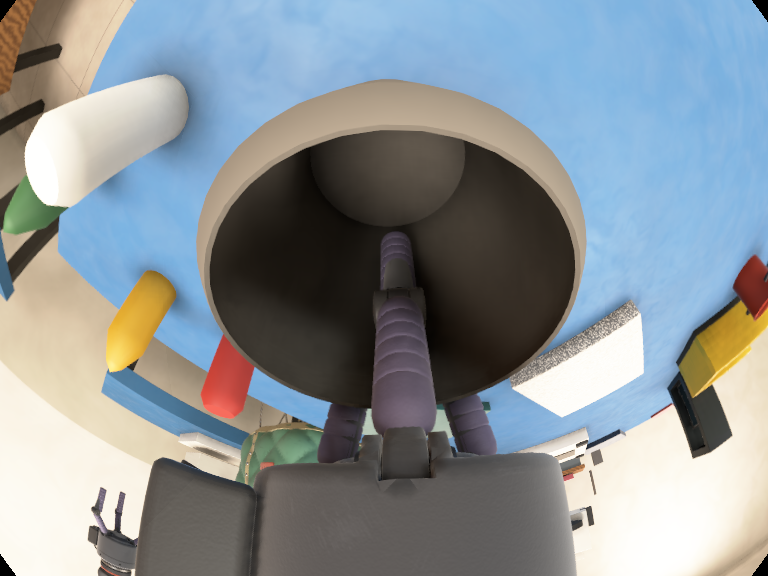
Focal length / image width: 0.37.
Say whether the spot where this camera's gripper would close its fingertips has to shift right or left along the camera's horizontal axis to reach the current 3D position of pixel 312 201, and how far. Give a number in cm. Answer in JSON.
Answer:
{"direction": "left", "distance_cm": 4.1}

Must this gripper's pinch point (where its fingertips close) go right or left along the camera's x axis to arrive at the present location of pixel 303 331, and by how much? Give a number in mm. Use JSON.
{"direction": "left", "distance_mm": 33}

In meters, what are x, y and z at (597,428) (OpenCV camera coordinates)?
(0.915, 0.602, 0.855)

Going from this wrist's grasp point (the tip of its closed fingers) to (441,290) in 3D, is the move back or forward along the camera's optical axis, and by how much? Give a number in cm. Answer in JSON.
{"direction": "back", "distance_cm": 2.1}

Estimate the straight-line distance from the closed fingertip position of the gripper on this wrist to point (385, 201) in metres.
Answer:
0.04

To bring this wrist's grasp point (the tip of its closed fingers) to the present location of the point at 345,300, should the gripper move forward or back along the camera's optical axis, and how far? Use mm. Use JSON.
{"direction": "back", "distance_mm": 22}

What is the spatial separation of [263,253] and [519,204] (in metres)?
0.08

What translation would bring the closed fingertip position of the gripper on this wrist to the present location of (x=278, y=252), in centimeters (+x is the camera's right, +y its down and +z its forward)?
(-4.3, -0.5, -4.0)

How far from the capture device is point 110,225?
211 millimetres

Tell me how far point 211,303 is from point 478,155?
11.1 centimetres

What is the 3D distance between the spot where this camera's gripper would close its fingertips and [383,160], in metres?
0.06

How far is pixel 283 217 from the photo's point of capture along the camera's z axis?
0.323 ft

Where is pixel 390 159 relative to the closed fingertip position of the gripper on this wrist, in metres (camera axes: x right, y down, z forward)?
(-0.003, -0.058, 0.000)

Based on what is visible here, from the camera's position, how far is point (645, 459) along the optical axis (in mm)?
1892

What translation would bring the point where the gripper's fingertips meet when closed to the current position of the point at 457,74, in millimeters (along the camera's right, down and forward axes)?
(43, -135, 13)

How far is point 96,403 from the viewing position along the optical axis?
74.4 centimetres

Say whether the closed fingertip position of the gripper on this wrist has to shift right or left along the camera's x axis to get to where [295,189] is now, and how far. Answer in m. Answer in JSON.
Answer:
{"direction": "left", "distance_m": 0.044}

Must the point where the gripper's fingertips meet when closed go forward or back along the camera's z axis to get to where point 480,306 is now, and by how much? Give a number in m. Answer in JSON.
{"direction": "back", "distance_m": 0.040}

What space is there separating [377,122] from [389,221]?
0.13 metres

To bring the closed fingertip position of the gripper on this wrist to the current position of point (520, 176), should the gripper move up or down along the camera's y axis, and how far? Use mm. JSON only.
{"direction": "up", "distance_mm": 22}
